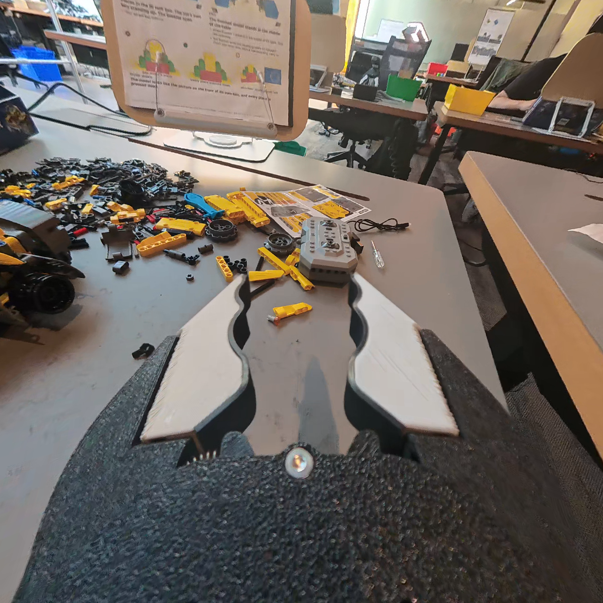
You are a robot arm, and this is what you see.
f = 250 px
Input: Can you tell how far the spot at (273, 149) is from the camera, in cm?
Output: 62.4
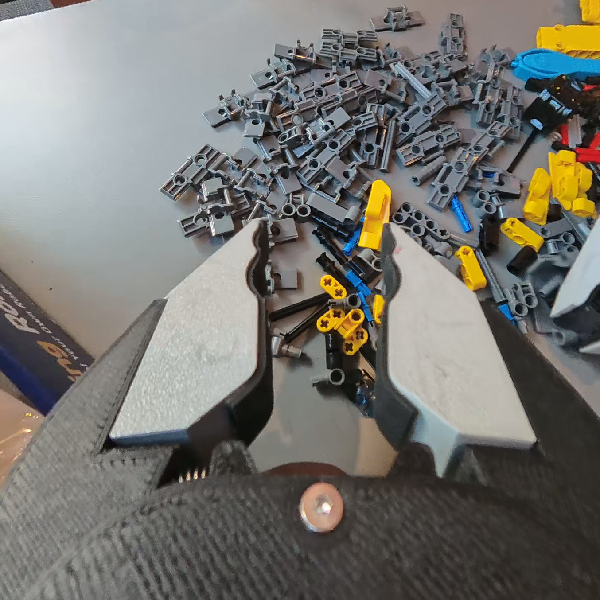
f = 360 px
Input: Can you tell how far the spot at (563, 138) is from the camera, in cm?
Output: 20.6
